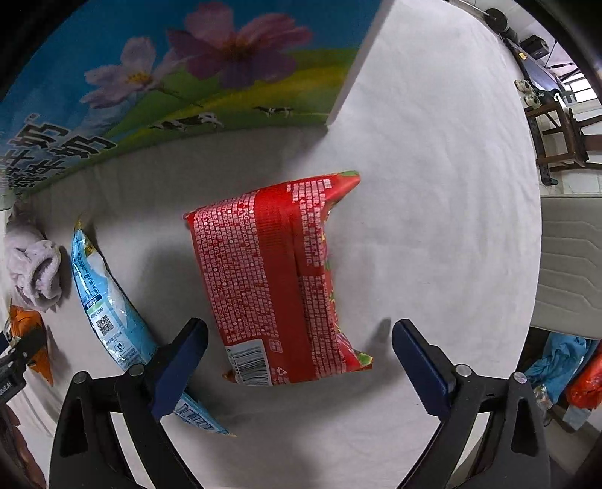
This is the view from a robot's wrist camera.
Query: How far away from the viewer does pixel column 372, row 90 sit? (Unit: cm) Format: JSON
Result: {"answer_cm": 9.8}
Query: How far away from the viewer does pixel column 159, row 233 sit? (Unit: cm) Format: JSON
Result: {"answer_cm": 10.6}
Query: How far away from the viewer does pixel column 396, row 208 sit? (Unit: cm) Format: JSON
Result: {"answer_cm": 10.5}
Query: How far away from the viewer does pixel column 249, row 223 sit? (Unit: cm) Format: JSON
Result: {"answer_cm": 8.4}
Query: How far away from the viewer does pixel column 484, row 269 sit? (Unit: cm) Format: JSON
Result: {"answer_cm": 10.8}
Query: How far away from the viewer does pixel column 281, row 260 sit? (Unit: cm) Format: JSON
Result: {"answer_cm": 8.6}
